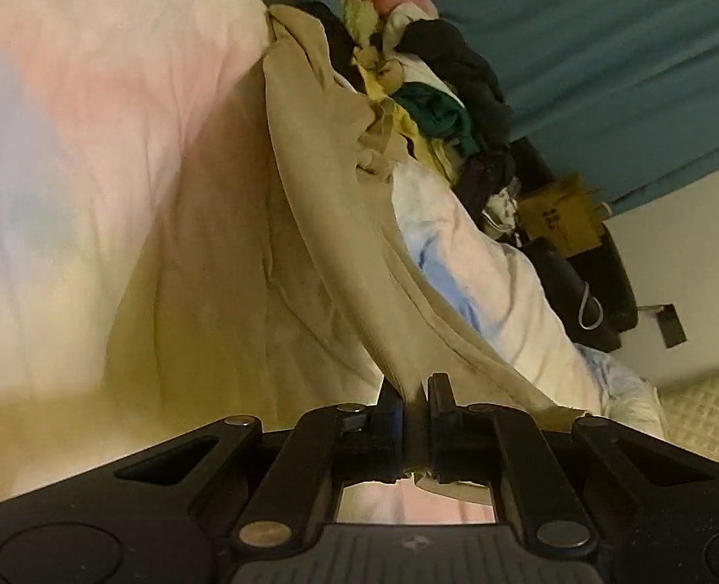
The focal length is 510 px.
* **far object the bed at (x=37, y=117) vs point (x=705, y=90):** point (x=705, y=90)
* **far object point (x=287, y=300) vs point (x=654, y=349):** point (x=654, y=349)
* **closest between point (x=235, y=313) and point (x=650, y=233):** point (x=235, y=313)
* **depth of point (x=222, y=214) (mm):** 414
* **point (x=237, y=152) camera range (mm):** 453
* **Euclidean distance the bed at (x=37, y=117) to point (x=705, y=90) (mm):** 2106
